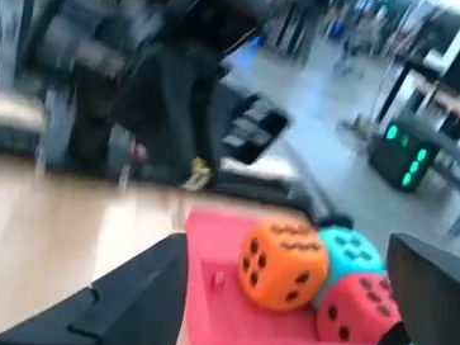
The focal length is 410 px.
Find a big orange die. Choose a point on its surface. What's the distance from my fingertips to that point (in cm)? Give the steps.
Where the fingertips would meet: at (295, 250), depth ≈ 10.9 cm
Big orange die: at (284, 254), depth ≈ 44.3 cm
Forward = object depth − fingertip depth = 44.3 − 10.9 = 33.4 cm
Right of the fingertips ≈ 2.1 cm
Down from the fingertips ≈ 6.1 cm
Straight-line distance = √(forward² + right² + down²) = √(33.4² + 2.1² + 6.1²) = 34.0 cm
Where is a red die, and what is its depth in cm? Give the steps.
Location: (356, 312)
Opposite edges: (358, 274), (358, 343)
Apparent size = 343 − 274 = 69 px
True size ≈ 7.3 cm
Depth = focal length × true size ÷ apparent size = 410 × 7.3 ÷ 69 = 43.4 cm
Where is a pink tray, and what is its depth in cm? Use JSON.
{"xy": [252, 344], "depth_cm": 35.6}
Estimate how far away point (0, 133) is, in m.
0.542
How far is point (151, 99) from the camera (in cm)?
25.4
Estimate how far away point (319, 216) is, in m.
0.674
